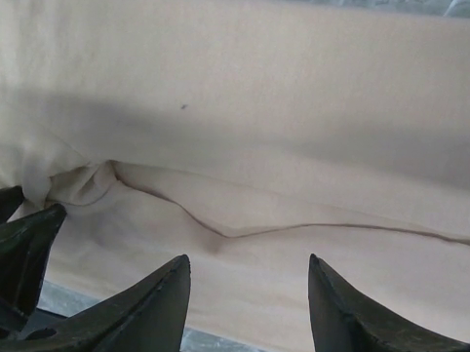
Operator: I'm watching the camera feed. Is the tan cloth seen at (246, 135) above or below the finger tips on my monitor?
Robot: above
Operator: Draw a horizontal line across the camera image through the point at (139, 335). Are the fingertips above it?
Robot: yes
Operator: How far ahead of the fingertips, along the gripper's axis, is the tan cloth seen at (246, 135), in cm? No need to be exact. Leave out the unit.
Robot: 8
